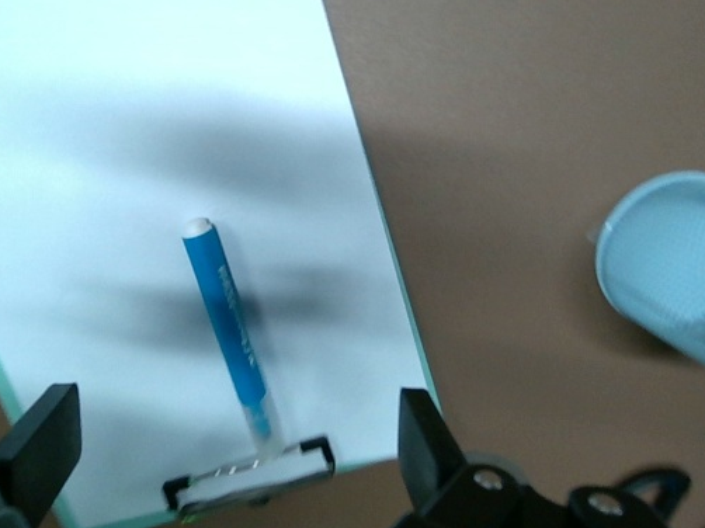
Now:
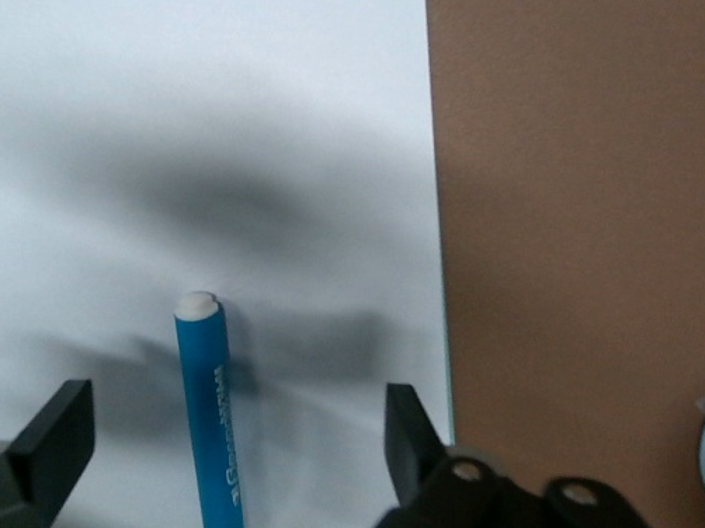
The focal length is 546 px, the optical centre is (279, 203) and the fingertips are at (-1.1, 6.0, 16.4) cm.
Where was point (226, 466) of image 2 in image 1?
[241, 339]
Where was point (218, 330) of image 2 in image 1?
[215, 242]
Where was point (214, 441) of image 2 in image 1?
[228, 324]
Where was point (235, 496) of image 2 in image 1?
[251, 361]
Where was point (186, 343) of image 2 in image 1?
[193, 254]
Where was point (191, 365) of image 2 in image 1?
[201, 270]
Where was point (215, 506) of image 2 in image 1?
[240, 373]
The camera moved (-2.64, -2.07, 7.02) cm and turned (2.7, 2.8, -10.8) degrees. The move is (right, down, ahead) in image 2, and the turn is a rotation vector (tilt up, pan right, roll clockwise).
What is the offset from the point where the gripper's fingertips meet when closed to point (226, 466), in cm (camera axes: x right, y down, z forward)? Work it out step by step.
In image 1: (241, 339)
Lens distortion: small
Without the rotation = (241, 339) rotated by (-2.7, -2.8, 10.8) degrees = (186, 355)
Parallax in y = 355 - 466 = -111 px
Pixels from centre = 355 - 203 = 152 px
Depth = (focal length * move down - pixels from centre * move ahead) / parallax = (546 * (-2.07) - 152 * 7.02) / (-111) = (-1130.22 - 1067.04) / (-111) = -2197.26 / (-111) = 19.8 cm
Right of the camera ~ -1.9 cm
Down from the camera ~ 9.7 cm
Offset = (right, down, depth) - fingertips = (-1.9, 9.7, 19.8) - (-1.1, 6.0, 16.4) = (-0.8, 3.7, 3.4) cm
Between the fingers? no
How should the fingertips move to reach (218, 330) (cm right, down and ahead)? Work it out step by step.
In image 1: (215, 242)
Lens distortion: small
Without the rotation = (215, 242) rotated by (-2.7, -2.8, 10.8) degrees = (179, 253)
Parallax in y = 253 - 330 = -77 px
Pixels from centre = 253 - 203 = 50 px
Depth = (focal length * move down - pixels from centre * move ahead) / parallax = (546 * (-2.07) - 50 * 7.02) / (-77) = (-1130.22 - 351) / (-77) = -1481.22 / (-77) = 19.2 cm
Right of the camera = (x - centre x) * depth / focal length = (218 - 279) * 19.2 / 546 = -2.1 cm
Down from the camera = (y - centre y) * depth / focal length = (330 - 203) * 19.2 / 546 = 4.5 cm
Offset = (right, down, depth) - fingertips = (-2.1, 4.5, 19.2) - (-1.1, 6.0, 16.4) = (-1.0, -1.5, 2.8) cm
Between the fingers? no
